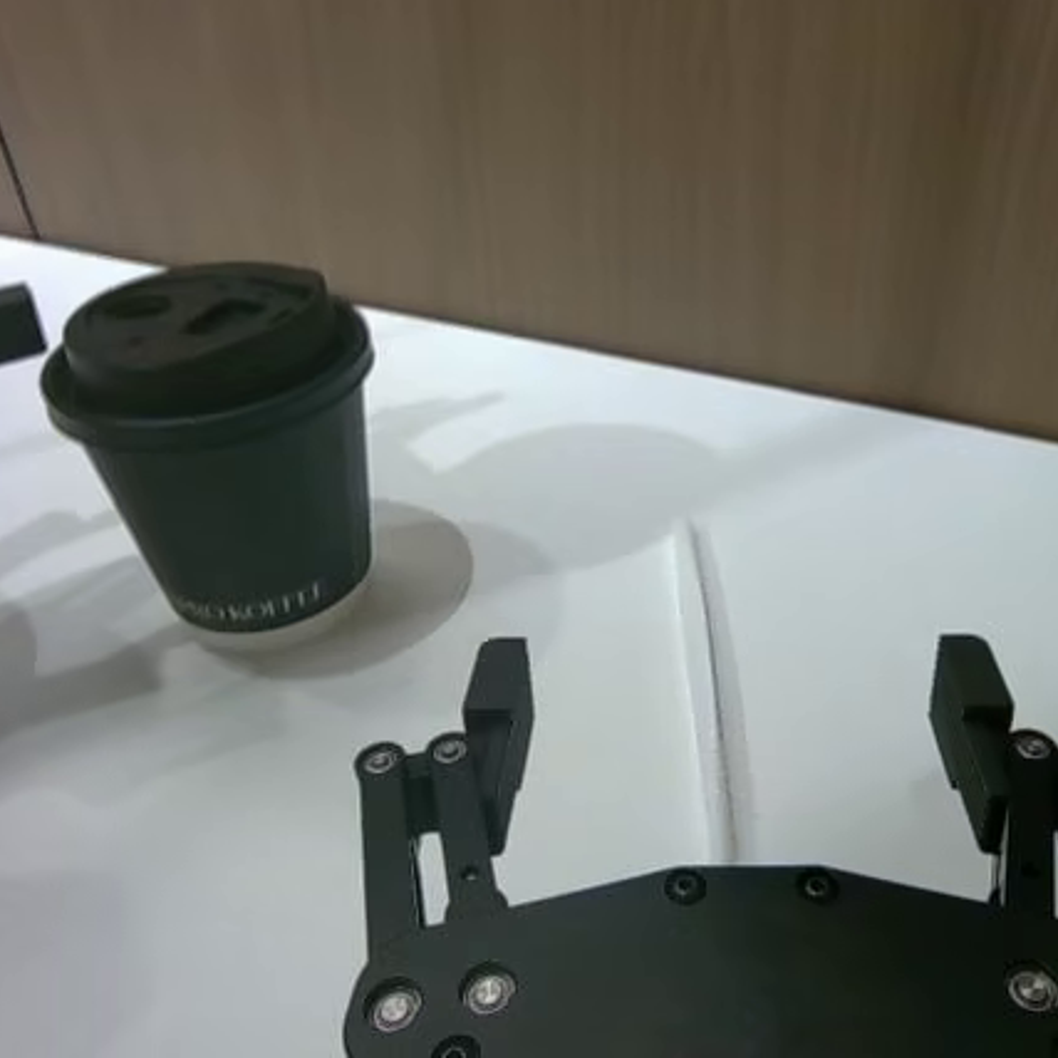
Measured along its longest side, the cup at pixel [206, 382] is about 4.4 inches.
